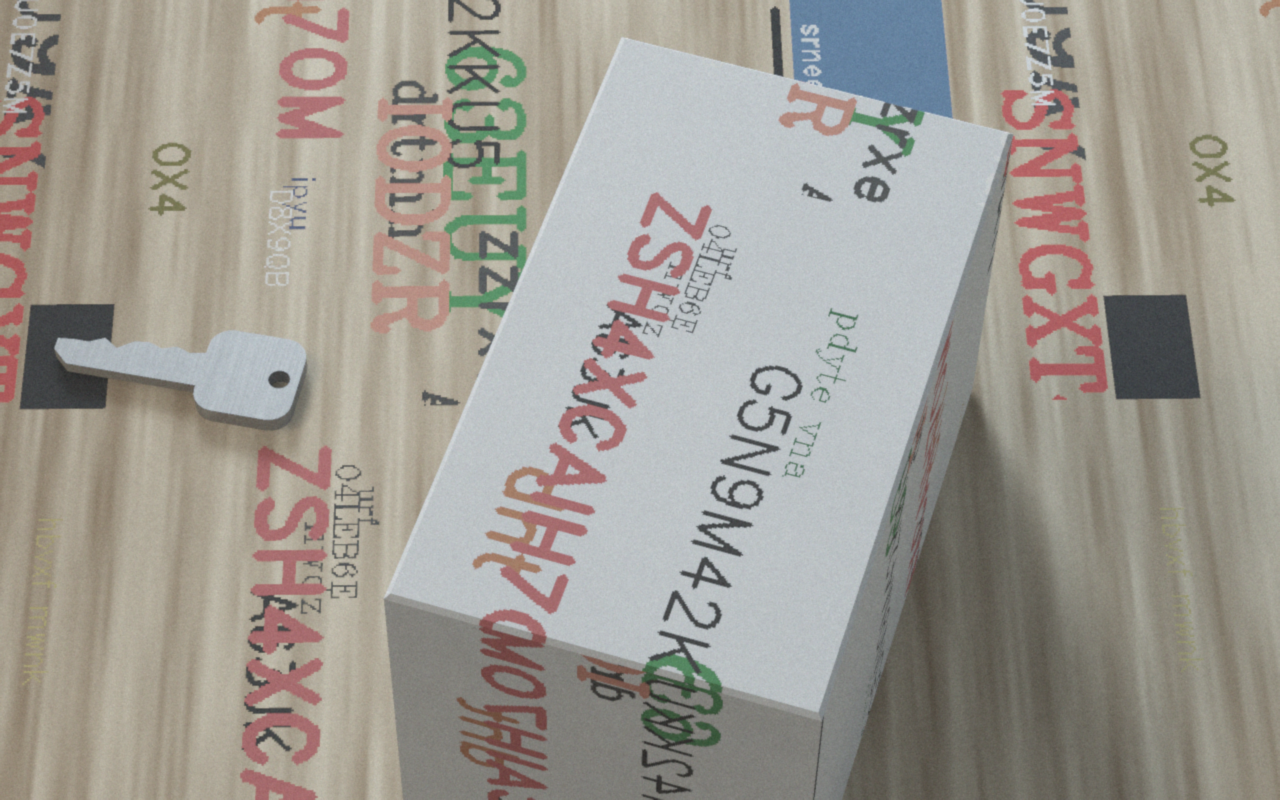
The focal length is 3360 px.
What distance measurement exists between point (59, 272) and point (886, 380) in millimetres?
179

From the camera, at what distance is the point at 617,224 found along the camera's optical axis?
538mm

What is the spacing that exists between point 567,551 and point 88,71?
0.647 ft

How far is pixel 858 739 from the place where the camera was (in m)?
0.56

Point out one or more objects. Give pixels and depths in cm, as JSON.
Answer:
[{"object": "box", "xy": [698, 447], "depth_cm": 51.4}]

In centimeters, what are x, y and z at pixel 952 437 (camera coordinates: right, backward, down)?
(5.5, -59.3, 0.7)

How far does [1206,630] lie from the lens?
1.908ft

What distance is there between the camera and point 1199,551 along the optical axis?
591mm

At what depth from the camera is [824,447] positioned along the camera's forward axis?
514mm

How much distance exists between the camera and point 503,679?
50.7cm

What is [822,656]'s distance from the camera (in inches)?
19.39

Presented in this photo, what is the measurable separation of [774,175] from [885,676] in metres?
0.09

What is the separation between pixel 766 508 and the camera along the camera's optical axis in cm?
50.7

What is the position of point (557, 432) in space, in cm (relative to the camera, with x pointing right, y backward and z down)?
(-1.3, -51.5, 0.5)

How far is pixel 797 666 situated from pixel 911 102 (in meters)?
0.19

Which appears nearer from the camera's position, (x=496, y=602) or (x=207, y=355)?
(x=496, y=602)

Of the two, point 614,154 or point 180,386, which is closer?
point 614,154

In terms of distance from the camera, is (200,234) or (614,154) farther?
(200,234)
